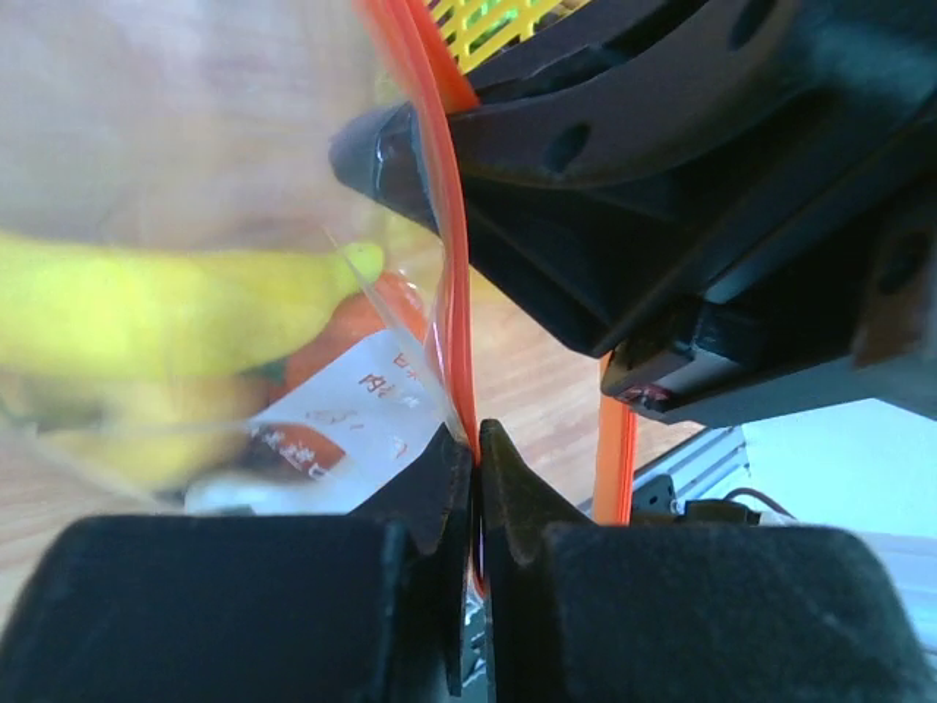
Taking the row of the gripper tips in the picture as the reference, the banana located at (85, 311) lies above it.
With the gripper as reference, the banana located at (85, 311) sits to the left.
